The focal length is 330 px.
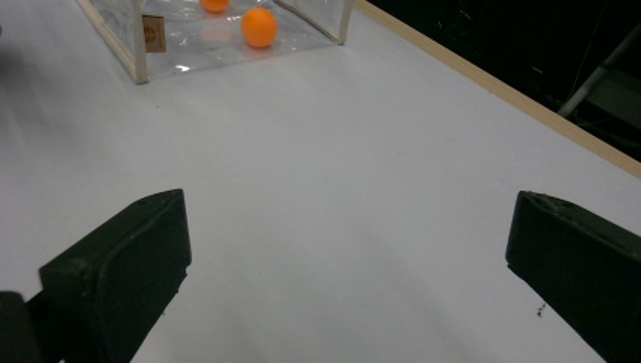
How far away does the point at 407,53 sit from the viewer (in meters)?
0.43

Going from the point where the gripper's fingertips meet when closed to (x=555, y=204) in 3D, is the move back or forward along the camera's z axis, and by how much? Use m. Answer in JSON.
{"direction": "back", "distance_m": 0.037}

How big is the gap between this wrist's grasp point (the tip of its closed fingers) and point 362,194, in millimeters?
141

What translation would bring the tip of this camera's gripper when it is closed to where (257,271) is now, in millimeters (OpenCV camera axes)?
(-46, 47, 83)

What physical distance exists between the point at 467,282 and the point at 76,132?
298mm

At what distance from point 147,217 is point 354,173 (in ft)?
0.68

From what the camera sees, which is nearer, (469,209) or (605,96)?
(469,209)

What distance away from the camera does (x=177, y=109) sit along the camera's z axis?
0.28 m

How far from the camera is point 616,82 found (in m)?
1.24

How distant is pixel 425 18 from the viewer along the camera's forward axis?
151.6 centimetres

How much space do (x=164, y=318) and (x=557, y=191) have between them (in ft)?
1.07

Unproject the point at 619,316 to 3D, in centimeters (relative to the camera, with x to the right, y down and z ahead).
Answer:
(5.6, 2.6, 6.1)

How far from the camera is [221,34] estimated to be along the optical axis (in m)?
0.38

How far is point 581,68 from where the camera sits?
143.4 cm

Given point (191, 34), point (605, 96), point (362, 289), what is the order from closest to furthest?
1. point (362, 289)
2. point (191, 34)
3. point (605, 96)

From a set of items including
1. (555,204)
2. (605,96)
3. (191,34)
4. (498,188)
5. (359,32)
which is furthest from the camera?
(605,96)

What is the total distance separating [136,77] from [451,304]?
30.8 cm

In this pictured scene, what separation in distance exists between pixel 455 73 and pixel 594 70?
1278 mm

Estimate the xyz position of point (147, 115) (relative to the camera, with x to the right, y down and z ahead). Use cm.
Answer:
(-14.2, -5.3, 26.8)

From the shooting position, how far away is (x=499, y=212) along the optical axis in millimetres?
264

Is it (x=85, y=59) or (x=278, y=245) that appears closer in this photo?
(x=278, y=245)

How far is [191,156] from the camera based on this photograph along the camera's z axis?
247 millimetres

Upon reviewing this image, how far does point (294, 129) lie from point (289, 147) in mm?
25

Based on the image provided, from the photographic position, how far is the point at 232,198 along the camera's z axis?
0.23m

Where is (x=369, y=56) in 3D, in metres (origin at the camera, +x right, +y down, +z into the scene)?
(0.062, -0.154, 0.408)

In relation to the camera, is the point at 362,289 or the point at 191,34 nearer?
the point at 362,289

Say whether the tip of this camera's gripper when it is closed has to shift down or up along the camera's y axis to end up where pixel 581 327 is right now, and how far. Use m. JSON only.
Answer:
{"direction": "down", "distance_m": 0.024}
